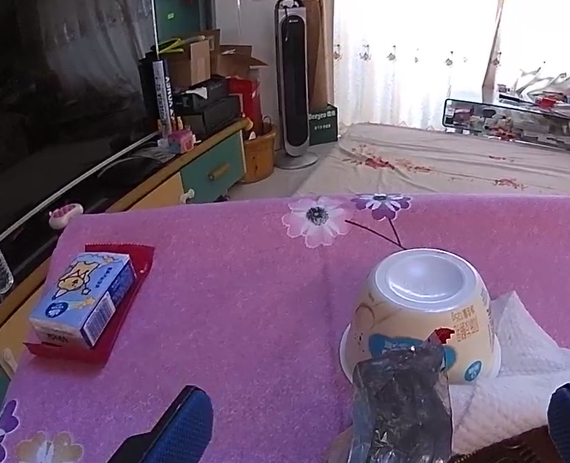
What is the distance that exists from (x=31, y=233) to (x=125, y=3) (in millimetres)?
1014

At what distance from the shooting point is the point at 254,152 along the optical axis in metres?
2.210

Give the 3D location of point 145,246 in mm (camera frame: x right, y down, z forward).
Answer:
(-121, 10, 344)

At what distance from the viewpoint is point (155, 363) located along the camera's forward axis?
24.2 cm

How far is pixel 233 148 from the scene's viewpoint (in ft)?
6.630

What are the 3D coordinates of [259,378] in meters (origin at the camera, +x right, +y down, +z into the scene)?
(-0.016, 0.082, 0.223)

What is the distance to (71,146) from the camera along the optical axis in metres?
1.461

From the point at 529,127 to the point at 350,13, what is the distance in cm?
136.3

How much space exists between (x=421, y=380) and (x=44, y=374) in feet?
0.807

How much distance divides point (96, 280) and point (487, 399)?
259 mm

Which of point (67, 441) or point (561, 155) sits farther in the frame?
point (561, 155)

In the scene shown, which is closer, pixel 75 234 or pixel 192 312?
pixel 192 312

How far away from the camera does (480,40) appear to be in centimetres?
227.1

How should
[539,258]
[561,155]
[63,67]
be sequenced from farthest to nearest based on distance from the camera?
1. [561,155]
2. [63,67]
3. [539,258]

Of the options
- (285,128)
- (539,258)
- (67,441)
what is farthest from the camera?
(285,128)

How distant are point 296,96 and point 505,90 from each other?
1.383m

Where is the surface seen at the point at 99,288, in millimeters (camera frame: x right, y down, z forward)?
(-131, 36, 268)

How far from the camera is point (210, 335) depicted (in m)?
0.257

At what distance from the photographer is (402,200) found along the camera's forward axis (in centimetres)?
34.4

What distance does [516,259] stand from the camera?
0.915 feet

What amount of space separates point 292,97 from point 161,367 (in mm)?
2228

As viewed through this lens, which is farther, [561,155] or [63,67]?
[561,155]

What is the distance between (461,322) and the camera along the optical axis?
0.591ft
